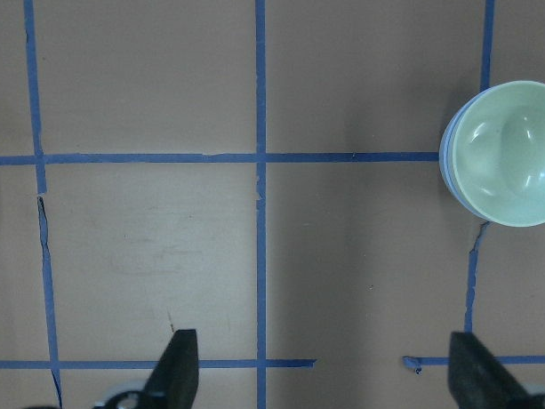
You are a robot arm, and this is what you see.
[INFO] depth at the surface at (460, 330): 48.1 centimeters
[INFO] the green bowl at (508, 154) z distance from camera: 43.9 centimeters
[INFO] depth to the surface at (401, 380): 49.2 centimeters
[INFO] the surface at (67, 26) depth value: 43.1 centimeters
